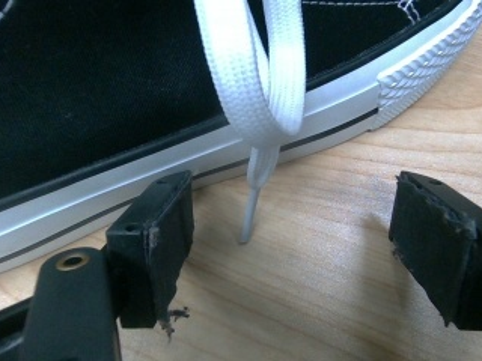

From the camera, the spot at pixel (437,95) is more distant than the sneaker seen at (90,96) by 0.049 m.
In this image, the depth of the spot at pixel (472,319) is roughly 0.064 m.
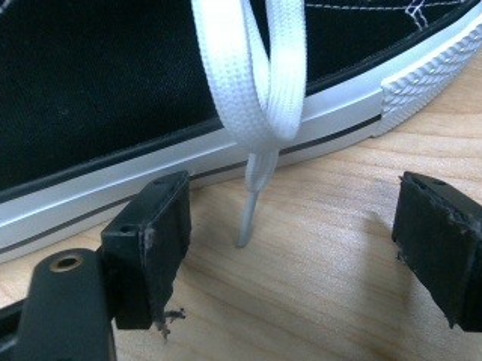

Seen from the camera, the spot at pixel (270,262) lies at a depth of 0.103 m.
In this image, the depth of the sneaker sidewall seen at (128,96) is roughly 0.085 m.
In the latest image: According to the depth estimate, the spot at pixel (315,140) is 0.110 m from the camera.
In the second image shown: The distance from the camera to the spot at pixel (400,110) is 0.112 m.
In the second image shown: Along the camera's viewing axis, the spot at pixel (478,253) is 0.060 m out.
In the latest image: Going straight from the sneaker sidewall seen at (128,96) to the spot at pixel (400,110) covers 0.089 m.
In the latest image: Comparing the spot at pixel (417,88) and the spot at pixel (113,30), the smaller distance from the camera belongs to the spot at pixel (113,30).
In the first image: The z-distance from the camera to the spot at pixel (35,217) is 0.097 m.
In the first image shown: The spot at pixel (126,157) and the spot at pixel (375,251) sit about 0.082 m from each other.
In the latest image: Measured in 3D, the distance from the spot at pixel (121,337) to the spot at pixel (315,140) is 0.083 m.
